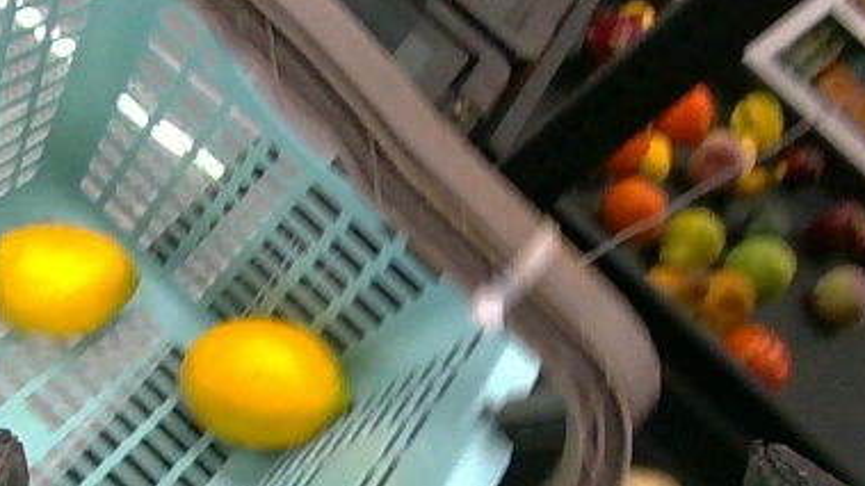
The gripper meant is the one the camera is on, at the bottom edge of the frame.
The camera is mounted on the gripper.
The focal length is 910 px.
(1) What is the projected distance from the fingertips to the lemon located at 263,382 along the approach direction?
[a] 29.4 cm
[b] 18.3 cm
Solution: [a]
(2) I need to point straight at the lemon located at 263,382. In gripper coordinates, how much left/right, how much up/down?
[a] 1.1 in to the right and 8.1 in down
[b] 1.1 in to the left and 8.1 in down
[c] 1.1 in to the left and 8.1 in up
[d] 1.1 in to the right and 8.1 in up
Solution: [b]
